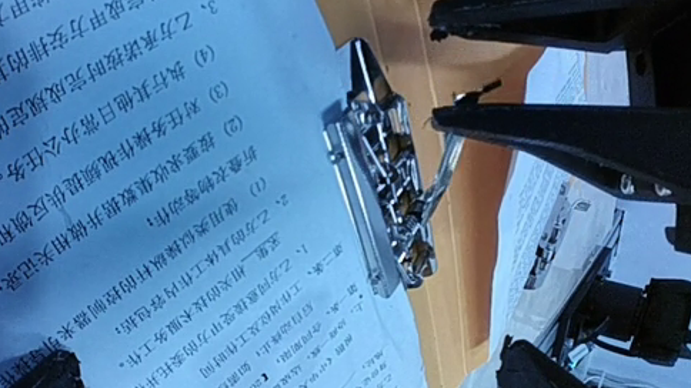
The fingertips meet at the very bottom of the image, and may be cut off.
In the left-right direction, how far is the sheet at (83, 86) from the fingers, in millimetres? Roughly is fine.
=> Left by 40 millimeters
Project the fingertip-to-sheet at (83, 86) vector onto the approach axis: how long is it, in millimetres? Roughly is fine.
=> About 25 millimeters
For the sheet at (83, 86), give the up-or-down offset from the gripper's boresight in the wrist image. Answer in millimetres. Roughly is fine.
=> Up by 54 millimeters
